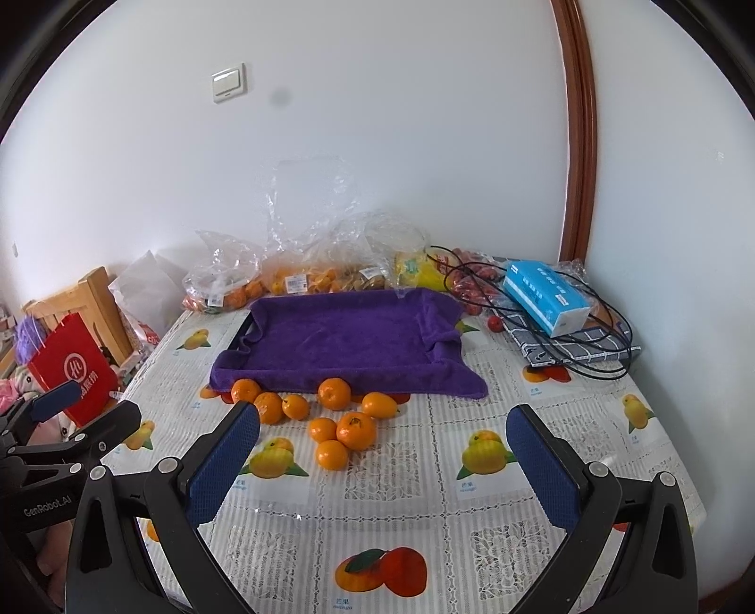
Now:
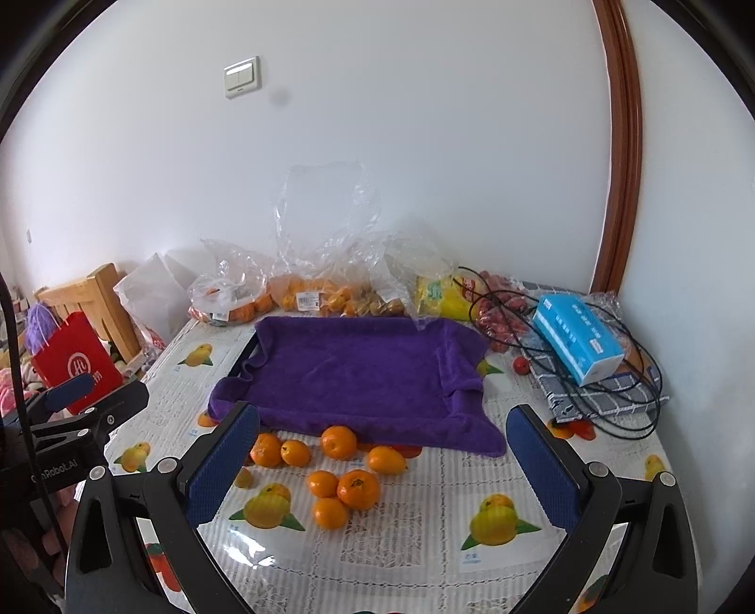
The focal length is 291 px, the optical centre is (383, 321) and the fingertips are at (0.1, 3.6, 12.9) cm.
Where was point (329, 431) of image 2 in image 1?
[325, 384]
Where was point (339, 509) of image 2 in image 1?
[339, 452]
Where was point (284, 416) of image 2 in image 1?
[283, 375]
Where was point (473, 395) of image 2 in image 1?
[452, 346]
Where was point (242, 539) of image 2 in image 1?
[249, 491]
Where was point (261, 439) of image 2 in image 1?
[263, 396]
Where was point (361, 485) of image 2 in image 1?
[359, 423]
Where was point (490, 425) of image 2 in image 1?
[470, 371]
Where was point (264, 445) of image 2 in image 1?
[266, 402]
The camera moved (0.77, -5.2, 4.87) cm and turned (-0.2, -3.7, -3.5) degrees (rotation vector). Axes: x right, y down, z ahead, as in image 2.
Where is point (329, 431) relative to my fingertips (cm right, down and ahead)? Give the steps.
In image 1: (325, 384)
Lens distortion: too large to triangulate
Depth by eye: about 30.5 cm
Right of the camera: about -6.0 cm
Down from the camera: about 12.4 cm
Offset = (right, down, depth) - fingertips = (-6.0, 12.4, 30.5) - (0.1, 3.6, 12.9) = (-6.1, 8.8, 17.6) cm
Between the fingers? no
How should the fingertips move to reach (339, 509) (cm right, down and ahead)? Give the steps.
In image 1: (339, 452)
Lens distortion: too large to triangulate
Depth by eye: about 23.7 cm
Right of the camera: about -4.3 cm
Down from the camera: about 18.3 cm
Offset = (right, down, depth) - fingertips = (-4.3, 18.3, 23.7) - (0.1, 3.6, 12.9) = (-4.4, 14.7, 10.8) cm
Between the fingers? no
